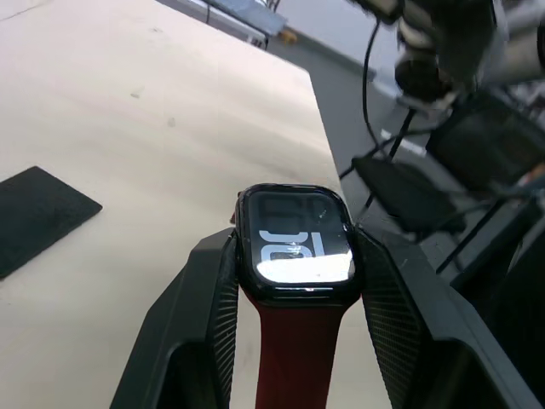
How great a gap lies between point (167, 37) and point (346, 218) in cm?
49.2

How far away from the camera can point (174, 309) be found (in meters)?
0.062

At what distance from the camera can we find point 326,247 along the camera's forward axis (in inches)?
3.61

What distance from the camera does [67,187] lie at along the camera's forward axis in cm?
22.1

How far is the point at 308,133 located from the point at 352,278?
0.367 metres

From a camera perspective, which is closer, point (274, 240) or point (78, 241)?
point (274, 240)

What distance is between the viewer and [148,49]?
429 mm

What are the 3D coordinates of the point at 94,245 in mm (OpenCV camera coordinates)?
(-105, 25, 199)

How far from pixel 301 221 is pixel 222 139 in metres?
0.258

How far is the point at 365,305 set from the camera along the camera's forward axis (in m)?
0.089

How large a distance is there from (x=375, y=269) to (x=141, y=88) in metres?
0.345

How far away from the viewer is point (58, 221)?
0.200 m

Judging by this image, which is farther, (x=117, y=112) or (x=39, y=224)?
(x=117, y=112)

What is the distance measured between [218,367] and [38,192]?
0.205 m

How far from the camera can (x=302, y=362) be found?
89 mm

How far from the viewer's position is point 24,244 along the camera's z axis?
18.2cm

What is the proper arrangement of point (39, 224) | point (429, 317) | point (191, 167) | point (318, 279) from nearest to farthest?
1. point (429, 317)
2. point (318, 279)
3. point (39, 224)
4. point (191, 167)

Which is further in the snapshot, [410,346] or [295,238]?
[295,238]

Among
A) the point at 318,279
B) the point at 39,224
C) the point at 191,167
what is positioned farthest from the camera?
the point at 191,167

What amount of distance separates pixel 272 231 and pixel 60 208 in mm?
174

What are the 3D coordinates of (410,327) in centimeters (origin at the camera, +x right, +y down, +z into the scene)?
(2.6, 2.3, 6.1)

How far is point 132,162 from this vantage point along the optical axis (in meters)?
0.264

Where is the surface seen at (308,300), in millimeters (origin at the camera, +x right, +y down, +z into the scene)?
(10, 24, 82)
